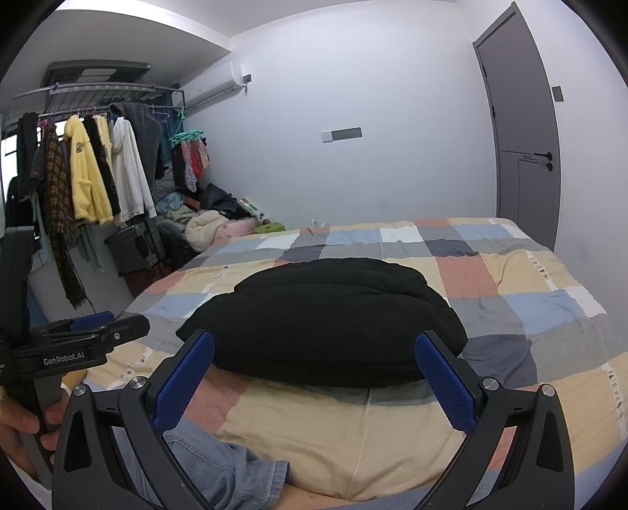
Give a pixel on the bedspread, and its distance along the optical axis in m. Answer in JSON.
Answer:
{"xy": [510, 314], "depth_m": 0.433}

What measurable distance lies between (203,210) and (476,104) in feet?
8.763

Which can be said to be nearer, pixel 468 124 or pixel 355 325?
pixel 355 325

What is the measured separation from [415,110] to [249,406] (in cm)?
216.6

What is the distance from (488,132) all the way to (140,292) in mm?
3542

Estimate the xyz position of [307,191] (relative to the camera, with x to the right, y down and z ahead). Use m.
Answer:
(-0.042, -0.646, 2.134)

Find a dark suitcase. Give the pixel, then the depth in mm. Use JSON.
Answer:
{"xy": [134, 243], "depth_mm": 1647}

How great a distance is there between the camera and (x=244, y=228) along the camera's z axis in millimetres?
2097

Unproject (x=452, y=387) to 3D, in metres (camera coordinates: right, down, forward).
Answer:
(0.058, 0.052, 0.078)

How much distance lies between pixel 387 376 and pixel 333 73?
2191mm

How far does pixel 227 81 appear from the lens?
164.7cm

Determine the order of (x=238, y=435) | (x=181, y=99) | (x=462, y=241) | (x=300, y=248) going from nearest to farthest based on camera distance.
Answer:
(x=238, y=435)
(x=462, y=241)
(x=300, y=248)
(x=181, y=99)

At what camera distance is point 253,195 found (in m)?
2.269

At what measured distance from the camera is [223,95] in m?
1.859

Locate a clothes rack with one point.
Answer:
(98, 87)

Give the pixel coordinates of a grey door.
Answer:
(526,130)

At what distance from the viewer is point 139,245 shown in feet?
5.417

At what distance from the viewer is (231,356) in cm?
43.2

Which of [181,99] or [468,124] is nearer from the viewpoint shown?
[468,124]

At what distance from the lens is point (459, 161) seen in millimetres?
1649

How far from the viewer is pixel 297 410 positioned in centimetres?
38.2
